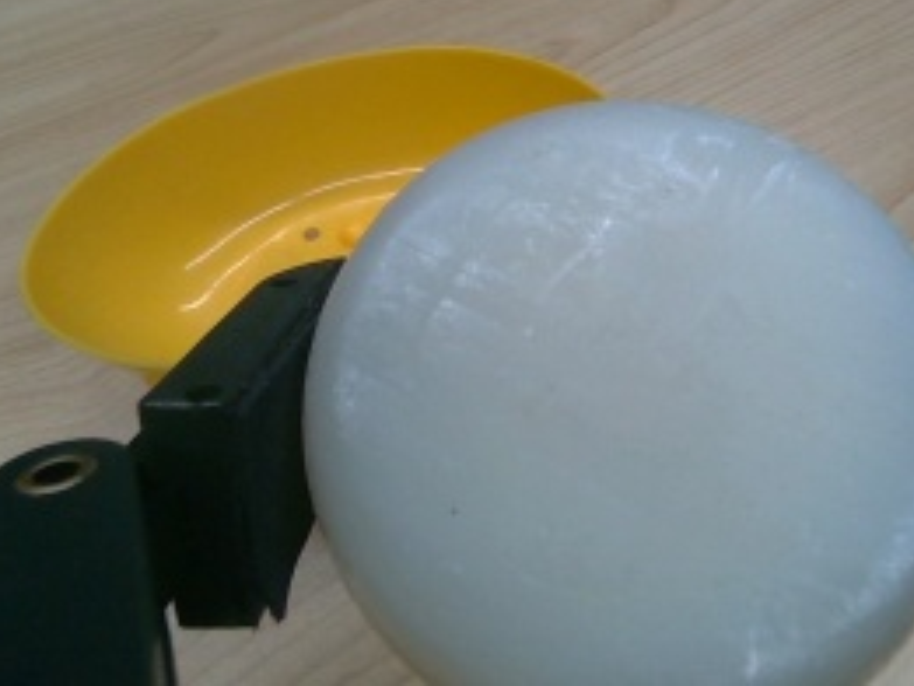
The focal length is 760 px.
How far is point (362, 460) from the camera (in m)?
0.070
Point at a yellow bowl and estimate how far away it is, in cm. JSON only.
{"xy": [239, 194], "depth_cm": 18.1}
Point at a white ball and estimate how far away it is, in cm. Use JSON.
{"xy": [635, 414], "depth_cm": 6.8}
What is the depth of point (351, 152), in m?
0.189
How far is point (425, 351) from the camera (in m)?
0.071
